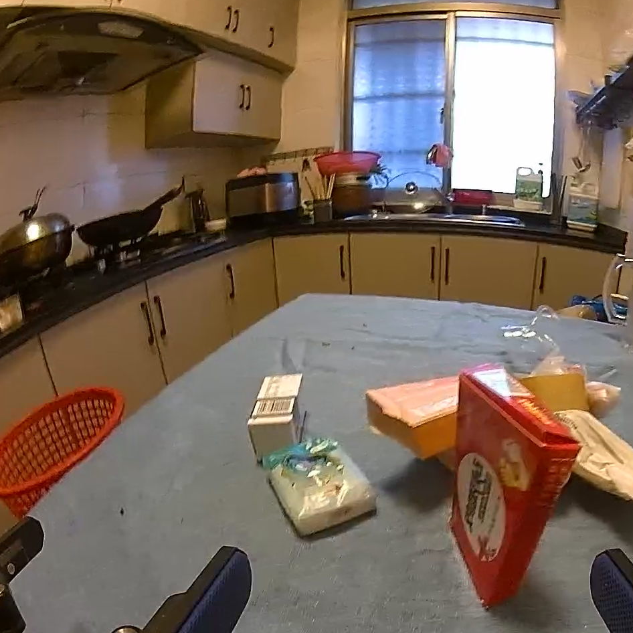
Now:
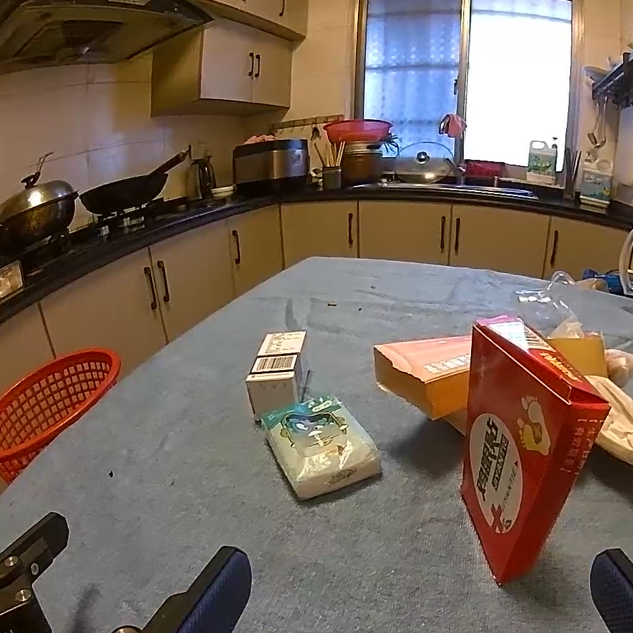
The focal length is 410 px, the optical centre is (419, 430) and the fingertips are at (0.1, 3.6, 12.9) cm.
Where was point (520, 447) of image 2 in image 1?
[502, 483]
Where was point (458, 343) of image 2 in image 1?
[445, 384]
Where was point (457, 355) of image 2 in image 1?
[444, 397]
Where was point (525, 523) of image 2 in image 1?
[508, 552]
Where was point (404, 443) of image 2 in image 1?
[397, 480]
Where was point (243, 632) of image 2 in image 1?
out of view
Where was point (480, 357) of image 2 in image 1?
[465, 402]
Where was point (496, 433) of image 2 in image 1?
[481, 470]
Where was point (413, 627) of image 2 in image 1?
out of view
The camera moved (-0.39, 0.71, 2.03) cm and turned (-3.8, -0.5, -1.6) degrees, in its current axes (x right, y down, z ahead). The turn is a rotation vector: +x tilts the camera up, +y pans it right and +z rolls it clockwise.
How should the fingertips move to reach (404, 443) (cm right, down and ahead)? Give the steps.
In image 1: (397, 480)
Lens distortion: small
Without the rotation = (397, 480) rotated by (3.8, 0.5, 1.6) degrees = (400, 452)
Parallax in y = 452 - 443 = 9 px, too small to triangulate
Depth ~ 27.4 cm
Right of the camera = (x - centre x) * depth / focal length = (404 - 419) * 27.4 / 410 = -1.0 cm
Down from the camera = (y - centre y) * depth / focal length = (443 - 430) * 27.4 / 410 = 0.9 cm
Offset = (right, down, depth) - fingertips = (-1.0, 0.9, 27.4) - (0.1, 3.6, 12.9) = (-1.1, -2.7, 14.5) cm
If I closed now, would that point be between the fingertips? no
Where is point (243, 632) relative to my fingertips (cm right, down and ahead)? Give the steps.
In image 1: out of view, so can't triangulate
Depth ~ 15.6 cm
Right of the camera ~ -7.9 cm
Down from the camera ~ 9.1 cm
Offset = (right, down, depth) - fingertips = (-7.9, 9.1, 15.6) - (0.1, 3.6, 12.9) = (-8.0, 5.5, 2.7) cm
If I closed now, would that point be between the fingertips? no
